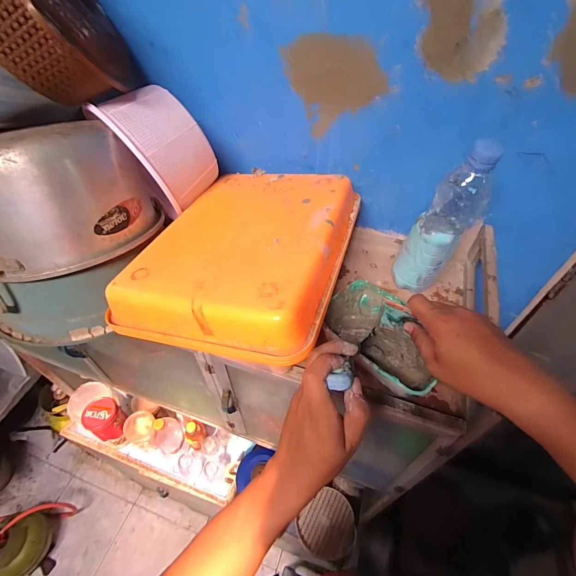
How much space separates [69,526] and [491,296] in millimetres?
2182

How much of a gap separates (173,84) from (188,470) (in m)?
1.028

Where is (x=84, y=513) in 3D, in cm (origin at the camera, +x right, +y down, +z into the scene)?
(-106.3, 117.3, 168.2)

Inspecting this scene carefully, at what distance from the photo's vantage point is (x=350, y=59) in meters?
0.418

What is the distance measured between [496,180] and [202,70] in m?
0.468

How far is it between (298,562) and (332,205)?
5.669ft

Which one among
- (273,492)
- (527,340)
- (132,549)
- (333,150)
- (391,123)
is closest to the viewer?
(273,492)

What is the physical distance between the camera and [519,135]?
419 mm

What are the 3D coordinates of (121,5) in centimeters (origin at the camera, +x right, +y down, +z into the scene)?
(-24.1, -40.7, 46.6)

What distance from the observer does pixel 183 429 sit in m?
1.018

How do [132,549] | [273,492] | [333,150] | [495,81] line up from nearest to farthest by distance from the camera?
[273,492] → [495,81] → [333,150] → [132,549]

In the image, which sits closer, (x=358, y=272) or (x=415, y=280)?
(x=415, y=280)

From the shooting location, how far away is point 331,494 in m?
1.038

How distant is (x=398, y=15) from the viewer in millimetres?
376

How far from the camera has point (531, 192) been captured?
461 mm

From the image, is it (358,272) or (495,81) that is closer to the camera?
(495,81)

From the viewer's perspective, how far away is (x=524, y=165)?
441 millimetres

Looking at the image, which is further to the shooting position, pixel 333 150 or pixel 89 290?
pixel 333 150

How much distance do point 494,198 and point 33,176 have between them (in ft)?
1.972

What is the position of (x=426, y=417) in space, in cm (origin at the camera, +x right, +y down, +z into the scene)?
(16.3, 15.2, 38.0)

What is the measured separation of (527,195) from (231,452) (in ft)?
3.423

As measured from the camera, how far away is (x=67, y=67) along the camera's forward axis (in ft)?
1.217

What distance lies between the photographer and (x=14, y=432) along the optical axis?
1771mm
